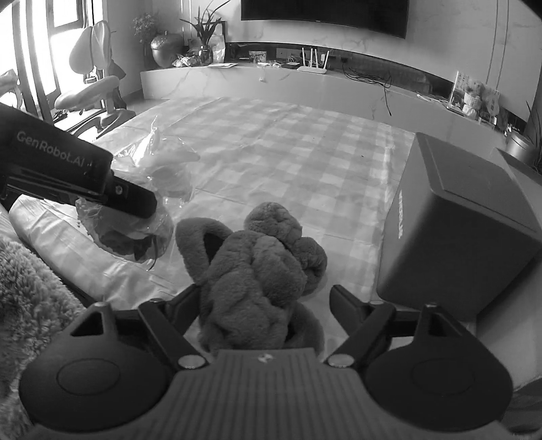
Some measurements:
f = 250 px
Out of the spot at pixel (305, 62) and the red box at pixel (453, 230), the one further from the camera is the spot at pixel (305, 62).
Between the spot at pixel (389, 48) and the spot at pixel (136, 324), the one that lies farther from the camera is the spot at pixel (389, 48).
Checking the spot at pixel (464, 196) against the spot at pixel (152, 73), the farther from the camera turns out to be the spot at pixel (152, 73).
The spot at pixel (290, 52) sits 61.0 inches from the camera.
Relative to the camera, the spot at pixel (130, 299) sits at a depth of 7.7 inches.
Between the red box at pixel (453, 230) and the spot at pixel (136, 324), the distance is 7.0 inches.
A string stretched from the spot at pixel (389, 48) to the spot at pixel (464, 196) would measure 70.1 inches.
